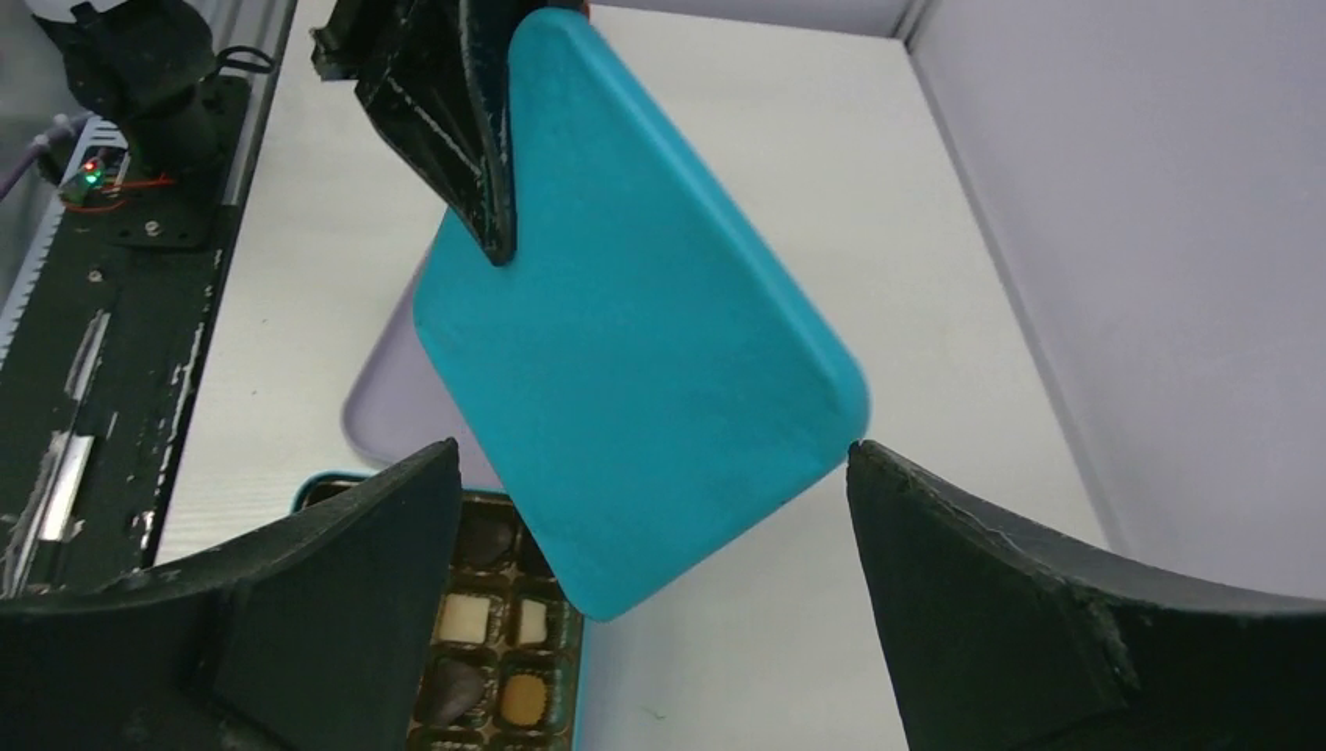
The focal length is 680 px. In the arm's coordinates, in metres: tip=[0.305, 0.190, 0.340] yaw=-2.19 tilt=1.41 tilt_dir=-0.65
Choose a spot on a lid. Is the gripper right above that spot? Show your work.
Lid: at (651, 374)
Spot straight below the gripper: (581, 604)
Error right in the picture ≈ 0.011 m
Error up in the picture ≈ 0.058 m
Picture right, in the arm's axes = (cos(yaw), sin(yaw)) = (cos(-2.19), sin(-2.19)) = (-0.580, -0.814)
Picture up, in the arm's axes = (-sin(yaw), cos(yaw)) = (0.814, -0.580)
Move = error right * picture right + error up * picture up = 0.011 * (-0.580, -0.814) + 0.058 * (0.814, -0.580) = (0.041, -0.043) m
Target = tip + move = (0.305, 0.190) + (0.041, -0.043) = (0.346, 0.147) m
Distance to move = sqrt(0.041^2 + (-0.043)^2) = 0.059 m
Lined up (within 0.02 m)? 0.059 >= 0.02, so no
